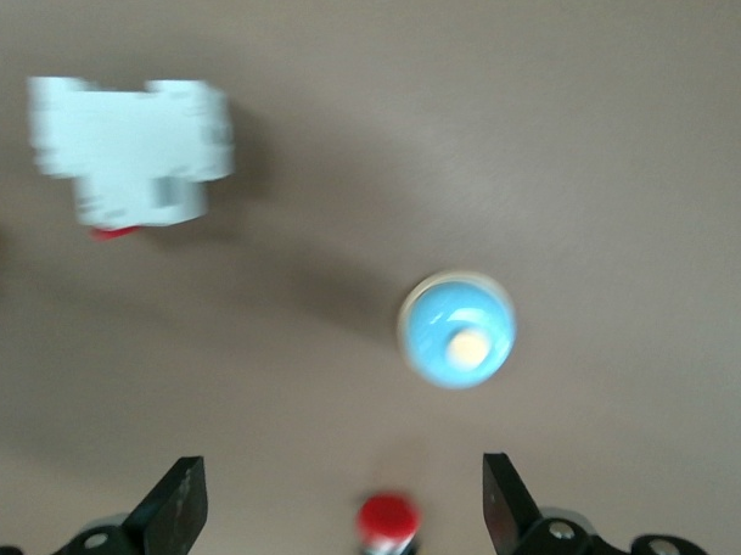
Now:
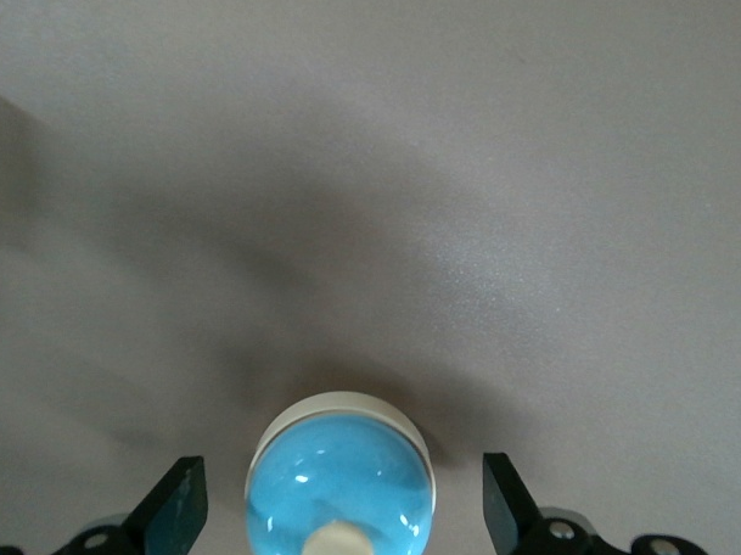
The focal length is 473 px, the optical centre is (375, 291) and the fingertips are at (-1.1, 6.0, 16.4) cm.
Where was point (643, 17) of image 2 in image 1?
[632, 26]
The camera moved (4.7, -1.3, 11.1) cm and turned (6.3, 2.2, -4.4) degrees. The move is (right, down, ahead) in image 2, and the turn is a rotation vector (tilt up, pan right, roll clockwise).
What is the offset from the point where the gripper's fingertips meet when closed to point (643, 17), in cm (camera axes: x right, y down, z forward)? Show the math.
In image 1: (632, 26)
Lens distortion: small
Corrected for the turn = (632, 26) rotated by (-6.3, -2.2, 4.4) degrees = (613, 113)
Parallax in y = 113 - 17 = 96 px
Pixels from centre = 113 - 291 = -178 px
Depth = (focal length × move down - pixels from centre × move ahead) / parallax = (473 × (-1.3) - (-178) × 11.1) / 96 = (-614.9 - (-1975.8)) / 96 = 1360.9 / 96 = 14.2 cm
Right of the camera ≈ 8.2 cm
Down from the camera ≈ -8.3 cm
Offset = (right, down, depth) - fingertips = (8.2, -8.3, 14.2) - (-1.1, 6.0, 16.4) = (9.3, -14.3, -2.2) cm
Between the fingers? no
